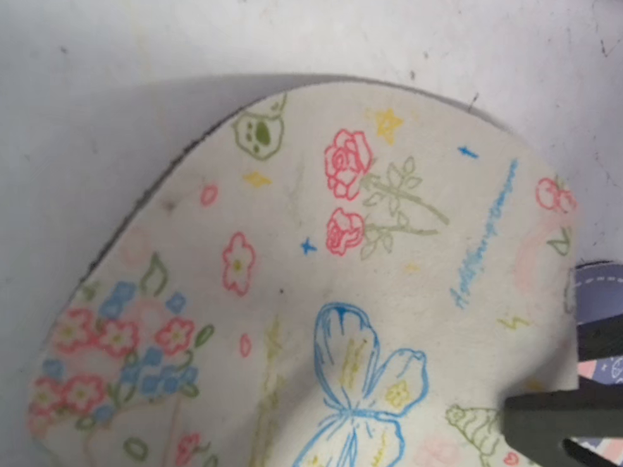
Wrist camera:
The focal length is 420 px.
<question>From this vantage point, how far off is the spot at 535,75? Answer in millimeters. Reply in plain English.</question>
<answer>In this image, the depth of the spot at 535,75 is roughly 133 millimeters.</answer>
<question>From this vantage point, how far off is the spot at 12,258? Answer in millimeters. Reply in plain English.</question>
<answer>In this image, the depth of the spot at 12,258 is roughly 74 millimeters.</answer>
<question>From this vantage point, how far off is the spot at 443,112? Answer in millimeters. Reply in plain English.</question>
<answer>In this image, the depth of the spot at 443,112 is roughly 116 millimeters.</answer>
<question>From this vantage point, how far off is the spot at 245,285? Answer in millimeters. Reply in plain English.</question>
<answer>In this image, the depth of the spot at 245,285 is roughly 92 millimeters.</answer>
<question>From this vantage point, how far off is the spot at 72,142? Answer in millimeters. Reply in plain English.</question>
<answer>In this image, the depth of the spot at 72,142 is roughly 76 millimeters.</answer>
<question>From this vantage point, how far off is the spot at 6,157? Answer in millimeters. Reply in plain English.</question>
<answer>In this image, the depth of the spot at 6,157 is roughly 71 millimeters.</answer>
